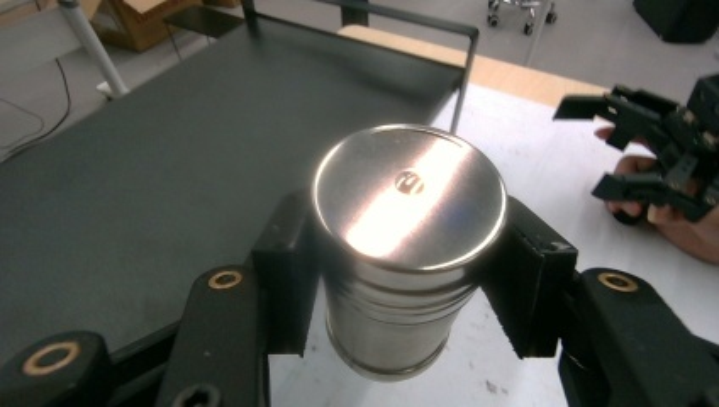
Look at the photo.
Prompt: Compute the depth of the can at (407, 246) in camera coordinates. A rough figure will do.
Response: approx. 6 cm

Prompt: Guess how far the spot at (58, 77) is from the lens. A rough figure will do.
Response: approx. 183 cm

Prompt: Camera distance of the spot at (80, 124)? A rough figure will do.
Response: approx. 24 cm

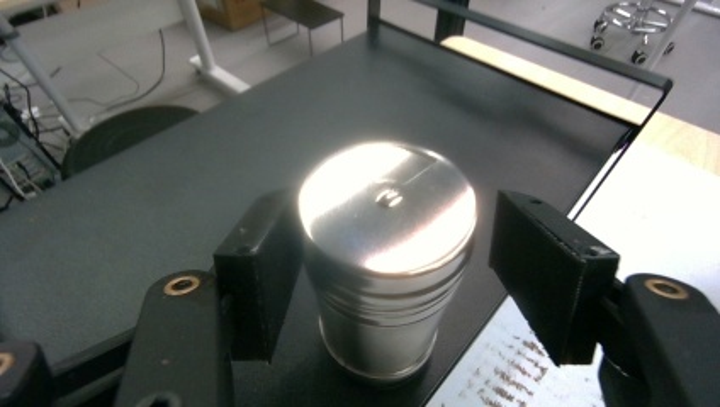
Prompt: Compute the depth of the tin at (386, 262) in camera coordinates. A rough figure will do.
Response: approx. 6 cm

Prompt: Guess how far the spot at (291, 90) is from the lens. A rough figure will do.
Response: approx. 24 cm

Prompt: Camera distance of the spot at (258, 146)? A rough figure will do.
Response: approx. 21 cm

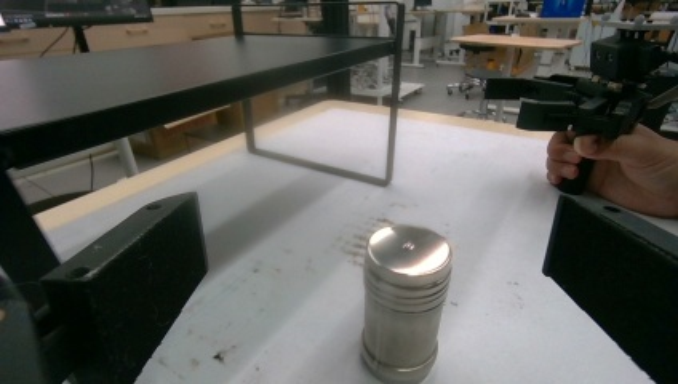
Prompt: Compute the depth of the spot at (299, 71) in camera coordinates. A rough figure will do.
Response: approx. 22 cm

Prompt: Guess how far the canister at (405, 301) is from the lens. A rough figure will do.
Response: approx. 15 cm

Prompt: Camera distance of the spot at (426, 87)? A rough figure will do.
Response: approx. 348 cm

